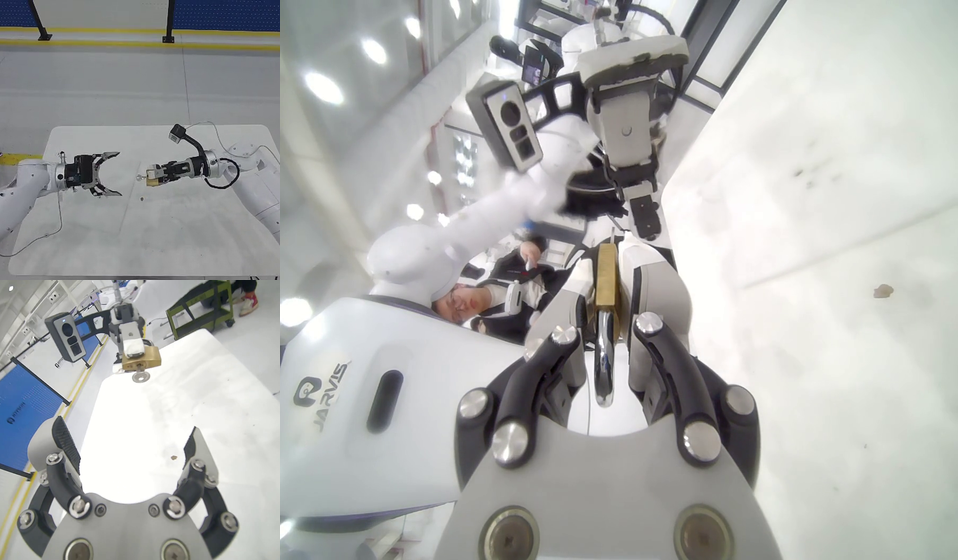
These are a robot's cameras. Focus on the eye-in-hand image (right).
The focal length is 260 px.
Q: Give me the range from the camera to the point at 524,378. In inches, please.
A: Approx. 2.7in
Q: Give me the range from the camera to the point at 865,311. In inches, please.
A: Approx. 8.1in
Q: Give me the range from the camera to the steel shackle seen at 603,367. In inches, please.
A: Approx. 3.8in
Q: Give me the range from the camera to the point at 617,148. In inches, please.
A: Approx. 8.4in
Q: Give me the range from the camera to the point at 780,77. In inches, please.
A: Approx. 12.8in
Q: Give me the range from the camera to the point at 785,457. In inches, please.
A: Approx. 9.6in
